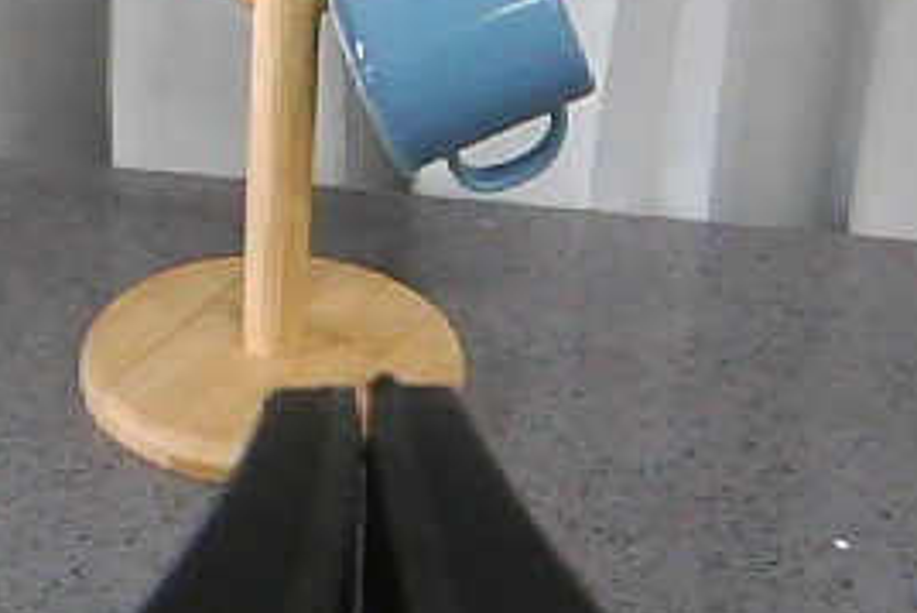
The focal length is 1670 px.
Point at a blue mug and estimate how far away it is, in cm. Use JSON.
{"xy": [453, 29], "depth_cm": 50.4}
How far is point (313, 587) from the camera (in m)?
0.086
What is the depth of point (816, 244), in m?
0.688
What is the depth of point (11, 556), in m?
0.489
